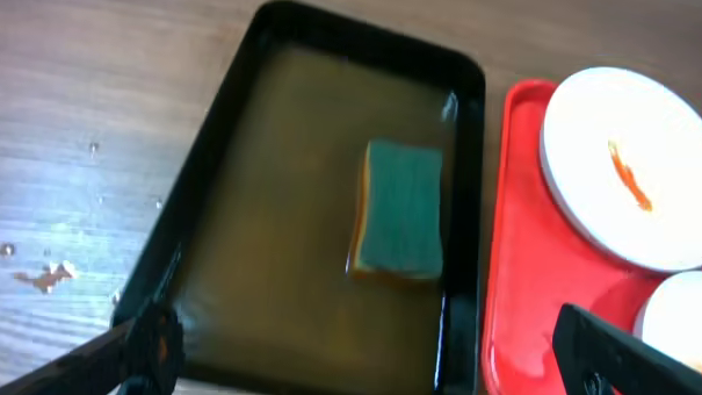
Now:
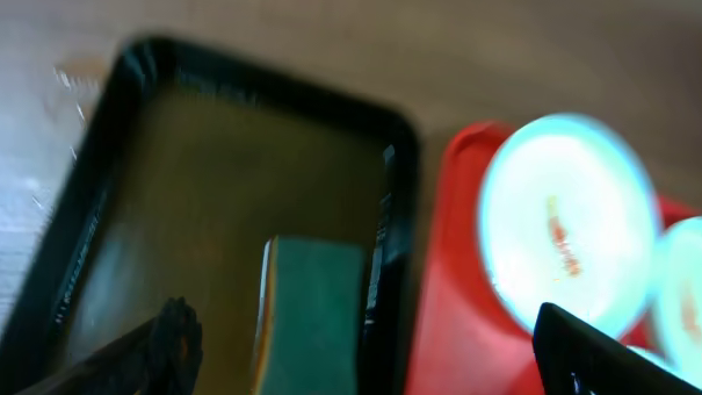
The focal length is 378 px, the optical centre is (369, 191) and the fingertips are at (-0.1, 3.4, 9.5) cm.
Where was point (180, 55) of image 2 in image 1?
[295, 19]
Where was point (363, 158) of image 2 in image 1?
[435, 101]
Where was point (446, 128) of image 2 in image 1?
[502, 86]
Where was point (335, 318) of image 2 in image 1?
[421, 201]
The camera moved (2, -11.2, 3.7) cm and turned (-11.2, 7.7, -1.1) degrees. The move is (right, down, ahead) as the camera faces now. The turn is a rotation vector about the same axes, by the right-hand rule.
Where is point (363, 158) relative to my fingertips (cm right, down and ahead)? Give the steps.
Same point in image 1: (435, 101)
Lens distortion: small
Corrected for the turn = (435, 101) rotated by (11.2, -7.7, 1.1) degrees = (389, 21)
Parallax in y = 21 - 158 = -137 px
Pixels from centre = 21 - 191 = -170 px
Depth = (focal length * move down - pixels from centre * move ahead) / parallax = (378 * (-11.2) - (-170) * 3.7) / (-137) = (-4233.6 - (-629)) / (-137) = -3604.6 / (-137) = 26.3 cm
Right of the camera = (x - centre x) * depth / focal length = (363 - 369) * 26.3 / 378 = -0.4 cm
Down from the camera = (y - centre y) * depth / focal length = (158 - 191) * 26.3 / 378 = -2.3 cm
Offset = (right, down, depth) - fingertips = (-0.4, -2.3, 26.3) - (-0.1, 3.4, 9.5) = (-0.3, -5.7, 16.8) cm
Would closing now pinch that exact spot? no
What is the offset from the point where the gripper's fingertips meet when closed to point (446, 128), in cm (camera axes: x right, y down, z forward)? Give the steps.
Same point in image 1: (502, 86)
Lens distortion: small
Corrected for the turn = (502, 86) rotated by (11.2, -7.7, 1.1) degrees = (458, 9)
Parallax in y = 9 - 128 = -119 px
Pixels from centre = 9 - 191 = -182 px
Depth = (focal length * move down - pixels from centre * move ahead) / parallax = (378 * (-11.2) - (-182) * 3.7) / (-119) = (-4233.6 - (-673.4)) / (-119) = -3560.2 / (-119) = 29.9 cm
Right of the camera = (x - centre x) * depth / focal length = (446 - 369) * 29.9 / 378 = 6.1 cm
Down from the camera = (y - centre y) * depth / focal length = (128 - 191) * 29.9 / 378 = -5.0 cm
Offset = (right, down, depth) - fingertips = (6.1, -5.0, 29.9) - (-0.1, 3.4, 9.5) = (6.2, -8.4, 20.4) cm
Would closing now pinch that exact spot? no
